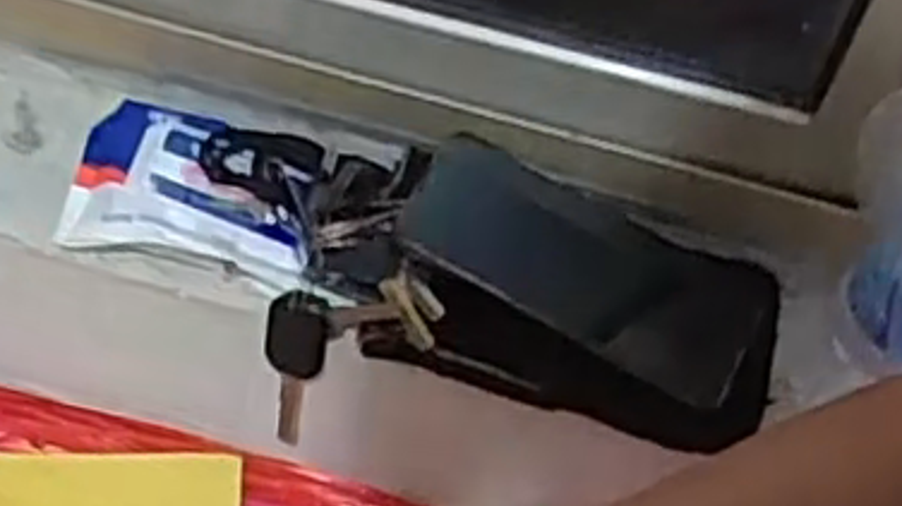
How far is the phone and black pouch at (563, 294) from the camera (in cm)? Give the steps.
Opposite edges: (394, 232), (774, 358)
Real size ≈ 19.0 cm
Size in the image = √((774 − 394)² + (358 − 232)²) = 400 px
Focal length ≈ 1410 px
Depth = focal length × real size / size in the image = 1410 × 19.0 / 400 = 67.0 cm
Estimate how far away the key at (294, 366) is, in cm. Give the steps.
Opposite edges: (303, 290), (288, 446)
Real size ≈ 7.7 cm
Size in the image = √((303 − 288)² + (446 − 290)²) = 157 px
Depth = focal length × real size / size in the image = 1410 × 7.7 / 157 = 69.2 cm
